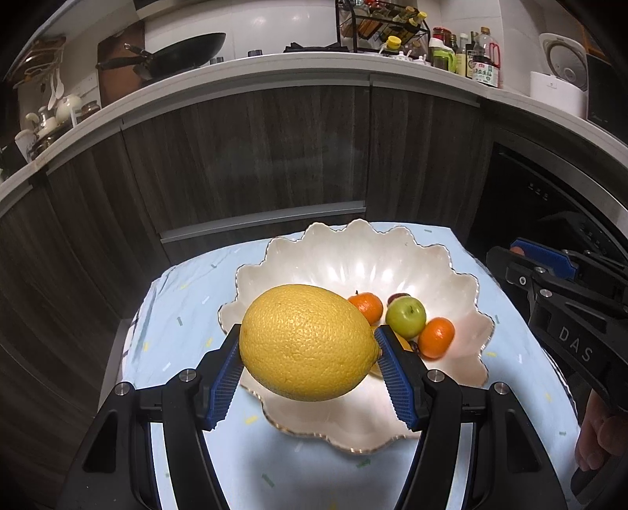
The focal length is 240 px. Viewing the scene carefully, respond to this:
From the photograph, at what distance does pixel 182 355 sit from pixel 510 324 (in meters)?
0.440

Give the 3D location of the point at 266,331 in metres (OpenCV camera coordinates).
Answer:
(-0.017, 0.024, 0.088)

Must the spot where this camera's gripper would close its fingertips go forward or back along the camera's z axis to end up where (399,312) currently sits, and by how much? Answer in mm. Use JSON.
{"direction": "forward", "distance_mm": 109}

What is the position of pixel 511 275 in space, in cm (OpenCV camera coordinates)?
(11.9, 0.5, 10.7)

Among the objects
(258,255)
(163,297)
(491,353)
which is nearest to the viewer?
(491,353)

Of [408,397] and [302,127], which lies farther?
[302,127]

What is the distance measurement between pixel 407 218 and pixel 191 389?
0.731 meters

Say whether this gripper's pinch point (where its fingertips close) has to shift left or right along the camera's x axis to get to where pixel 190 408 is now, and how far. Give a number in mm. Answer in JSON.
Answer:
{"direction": "left", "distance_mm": 37}

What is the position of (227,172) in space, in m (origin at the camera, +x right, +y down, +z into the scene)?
(-0.195, -0.224, 0.509)

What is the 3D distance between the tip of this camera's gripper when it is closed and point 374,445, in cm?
10.3

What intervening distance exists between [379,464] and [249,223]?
0.576 metres

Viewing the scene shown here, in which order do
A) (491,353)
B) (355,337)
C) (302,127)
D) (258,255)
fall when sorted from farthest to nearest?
(302,127), (258,255), (491,353), (355,337)

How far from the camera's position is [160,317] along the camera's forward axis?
0.964 ft

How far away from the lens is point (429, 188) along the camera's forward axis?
62.5 centimetres

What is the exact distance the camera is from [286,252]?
311mm

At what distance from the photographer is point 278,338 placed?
0.086 meters

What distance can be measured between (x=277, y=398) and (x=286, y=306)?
0.139m

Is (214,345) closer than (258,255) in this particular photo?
Yes

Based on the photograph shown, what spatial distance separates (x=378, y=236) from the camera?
327 mm

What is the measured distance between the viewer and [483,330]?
19.7 cm

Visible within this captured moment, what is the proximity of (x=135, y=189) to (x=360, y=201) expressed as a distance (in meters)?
0.602

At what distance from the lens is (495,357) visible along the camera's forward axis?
0.730 ft

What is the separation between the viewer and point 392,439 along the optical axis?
0.459 feet

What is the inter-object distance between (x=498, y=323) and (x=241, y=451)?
0.351m

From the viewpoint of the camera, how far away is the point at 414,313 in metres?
0.237

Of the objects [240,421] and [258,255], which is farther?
[258,255]

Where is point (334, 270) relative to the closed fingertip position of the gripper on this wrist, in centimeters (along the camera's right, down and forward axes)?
(3.2, -3.1, 20.2)
